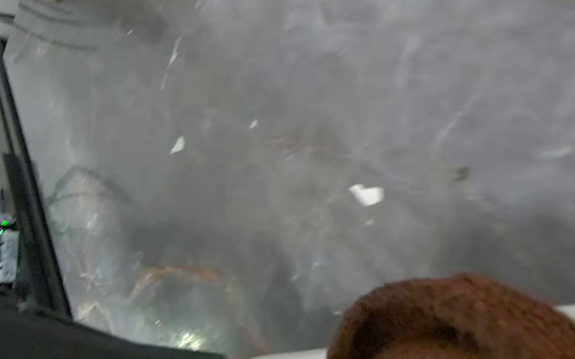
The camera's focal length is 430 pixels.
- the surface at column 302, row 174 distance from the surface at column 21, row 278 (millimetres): 263
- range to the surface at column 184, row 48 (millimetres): 229
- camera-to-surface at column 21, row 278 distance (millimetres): 319
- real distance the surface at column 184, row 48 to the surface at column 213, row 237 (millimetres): 96
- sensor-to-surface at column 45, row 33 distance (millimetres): 409
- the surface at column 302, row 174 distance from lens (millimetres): 153
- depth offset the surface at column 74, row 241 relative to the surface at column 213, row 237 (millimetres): 108
